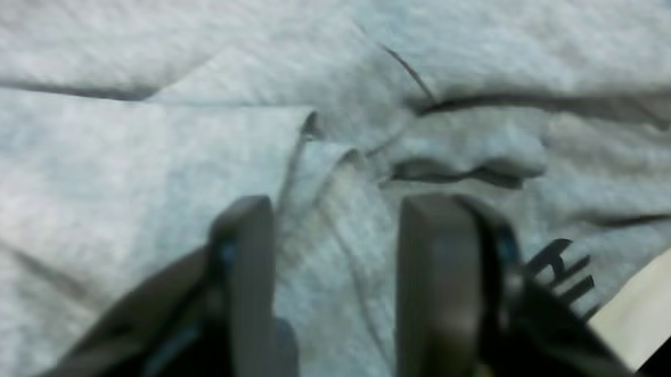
For this image, determine the depth of the spot at [314, 198]. Measure in inches. Digits only.
8.1
What's the distance to the spot at [345, 354] from the camera position in inches? Digits only.
8.1
Give the depth of the spot at [115, 11] relative to the camera. Measure in inches. Digits only.
7.9
Tell me how far into the scene the spot at [136, 129] sits, measured from the camera. Measure in inches. Digits only.
7.5
What is the distance between the camera and the spot at [565, 267] in inches? Digits only.
10.3
Depth estimate for the spot at [411, 162], please. Measure in inches. Digits only.
9.0
Could you check if the spot at [514, 197] is closer to the camera than 4 inches?
no
